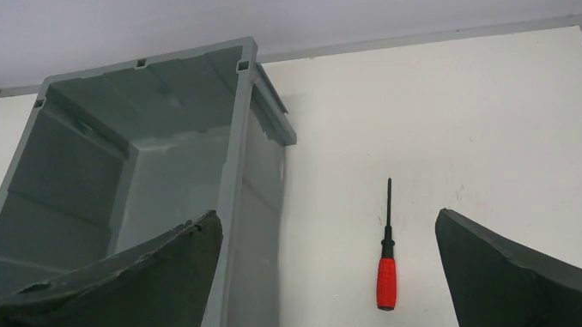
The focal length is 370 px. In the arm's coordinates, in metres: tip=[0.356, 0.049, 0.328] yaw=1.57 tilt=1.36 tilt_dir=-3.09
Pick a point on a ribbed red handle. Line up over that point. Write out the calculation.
Ribbed red handle: at (386, 269)
Going straight down, the gripper lands at: (393, 309)
Gap right in the image ≈ -0.005 m
Gap up in the image ≈ 0.043 m
Image right, in the arm's axes = (cos(yaw), sin(yaw)) = (cos(1.57), sin(1.57)) = (0.001, 1.000)
Image up, in the arm's axes = (-sin(yaw), cos(yaw)) = (-1.000, 0.001)
Move = gap right × image right + gap up × image up = -0.005 × (0.001, 1.000) + 0.043 × (-1.000, 0.001) = (-0.043, -0.005) m
Goal = tip + move = (0.356, 0.049) + (-0.043, -0.005) = (0.313, 0.044) m
Distance to move = √((-0.043)² + (-0.005)²) = 0.043 m
Lined up before the move (within 0.02 m)? 0.043 ≥ 0.02, so no
